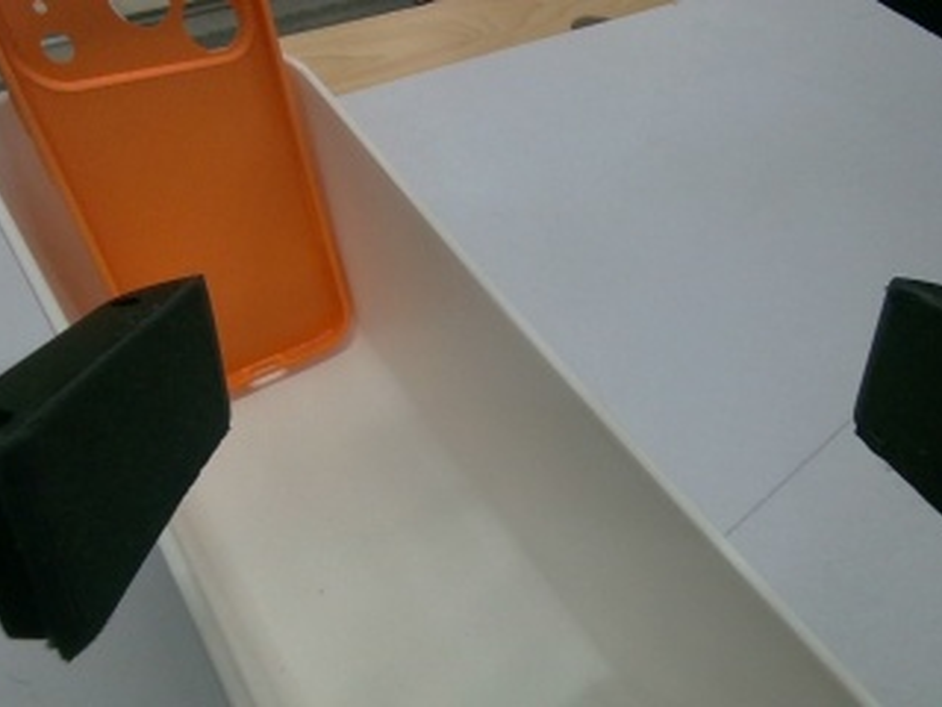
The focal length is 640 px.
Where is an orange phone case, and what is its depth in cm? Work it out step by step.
Pixel: (172, 178)
Edges: (68, 213), (301, 115)
Size in pixels = √((301 − 68)² + (213 − 115)²) = 253 px
Physical size ≈ 7.6 cm
Depth = focal length × physical size ÷ size in pixels = 640 × 7.6 ÷ 253 = 19.2 cm
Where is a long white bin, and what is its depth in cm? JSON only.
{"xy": [525, 428], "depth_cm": 18.1}
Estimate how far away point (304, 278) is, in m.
0.241
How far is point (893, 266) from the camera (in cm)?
34.7
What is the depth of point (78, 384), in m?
0.061
